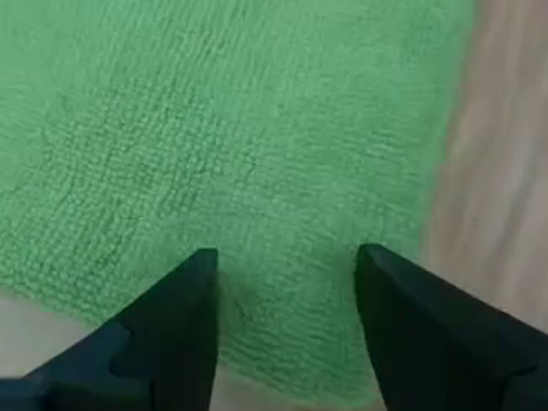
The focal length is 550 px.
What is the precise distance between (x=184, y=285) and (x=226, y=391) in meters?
0.043

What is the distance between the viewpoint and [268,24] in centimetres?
13.0

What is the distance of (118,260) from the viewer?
0.118 m

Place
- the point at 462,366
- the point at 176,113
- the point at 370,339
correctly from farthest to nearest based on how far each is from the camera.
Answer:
the point at 176,113, the point at 370,339, the point at 462,366

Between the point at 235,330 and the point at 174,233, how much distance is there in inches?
0.97

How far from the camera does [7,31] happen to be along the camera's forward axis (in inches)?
5.13

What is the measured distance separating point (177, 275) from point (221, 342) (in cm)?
3.1

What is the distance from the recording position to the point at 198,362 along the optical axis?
3.16 inches

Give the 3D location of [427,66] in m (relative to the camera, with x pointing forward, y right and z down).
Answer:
(0.129, 0.036, -0.033)

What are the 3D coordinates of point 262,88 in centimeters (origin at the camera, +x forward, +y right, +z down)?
(12.6, -0.3, -2.7)

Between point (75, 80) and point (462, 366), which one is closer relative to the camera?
point (462, 366)

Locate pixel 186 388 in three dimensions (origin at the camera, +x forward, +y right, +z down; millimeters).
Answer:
(73, -12, 24)

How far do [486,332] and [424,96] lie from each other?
0.231 feet

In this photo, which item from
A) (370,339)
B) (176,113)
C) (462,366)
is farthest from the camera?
(176,113)

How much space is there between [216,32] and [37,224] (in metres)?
0.061

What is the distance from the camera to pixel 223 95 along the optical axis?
0.126 metres

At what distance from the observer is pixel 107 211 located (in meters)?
0.120

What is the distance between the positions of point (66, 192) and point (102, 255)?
0.017 metres

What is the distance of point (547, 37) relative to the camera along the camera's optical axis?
0.437 ft

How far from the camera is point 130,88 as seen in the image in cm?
12.6

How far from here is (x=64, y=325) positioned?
123mm

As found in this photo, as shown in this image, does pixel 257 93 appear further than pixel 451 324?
Yes

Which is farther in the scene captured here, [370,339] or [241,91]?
[241,91]
